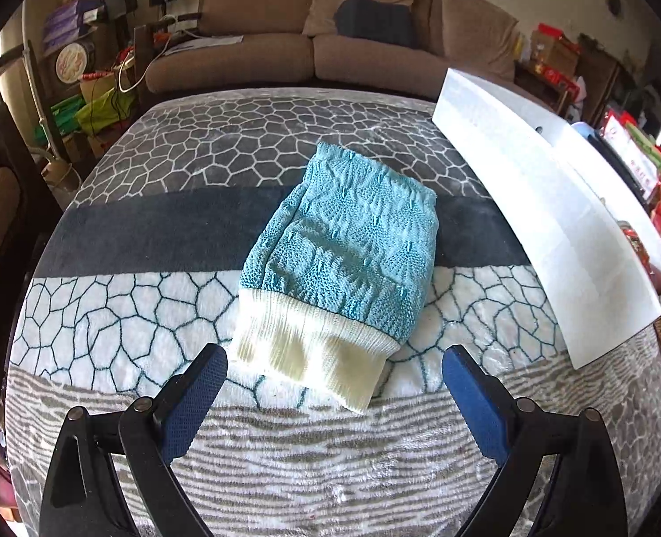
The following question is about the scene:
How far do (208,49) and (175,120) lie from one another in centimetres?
65.3

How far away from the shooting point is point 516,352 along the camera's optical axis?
168 millimetres

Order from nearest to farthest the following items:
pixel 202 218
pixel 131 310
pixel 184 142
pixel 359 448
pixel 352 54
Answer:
pixel 359 448 → pixel 131 310 → pixel 202 218 → pixel 184 142 → pixel 352 54

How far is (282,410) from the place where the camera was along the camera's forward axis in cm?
13.6

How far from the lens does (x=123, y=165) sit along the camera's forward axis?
24.7 centimetres

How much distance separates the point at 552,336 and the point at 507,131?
207 millimetres

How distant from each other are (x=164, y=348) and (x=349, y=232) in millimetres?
151

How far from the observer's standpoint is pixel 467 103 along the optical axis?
27.1 cm

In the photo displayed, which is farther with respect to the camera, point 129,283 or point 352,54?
point 352,54

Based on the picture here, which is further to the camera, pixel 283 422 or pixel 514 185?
pixel 514 185

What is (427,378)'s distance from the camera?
6.07 inches

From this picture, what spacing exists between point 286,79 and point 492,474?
1.010 m

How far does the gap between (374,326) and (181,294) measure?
0.129m

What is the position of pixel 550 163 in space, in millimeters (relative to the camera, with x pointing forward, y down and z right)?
(169, -93, 192)

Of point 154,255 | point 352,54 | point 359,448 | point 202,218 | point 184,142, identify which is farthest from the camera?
point 352,54

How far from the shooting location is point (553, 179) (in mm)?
170

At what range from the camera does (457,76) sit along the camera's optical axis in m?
0.275

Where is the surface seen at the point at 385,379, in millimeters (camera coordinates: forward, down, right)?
(152, 66, 32)

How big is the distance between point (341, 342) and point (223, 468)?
0.327 ft

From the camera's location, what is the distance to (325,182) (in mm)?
210

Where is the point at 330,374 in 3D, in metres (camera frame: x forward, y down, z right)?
(0.130, 0.053, 0.000)

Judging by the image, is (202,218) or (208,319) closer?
(208,319)

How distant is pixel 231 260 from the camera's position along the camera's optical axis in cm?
18.9
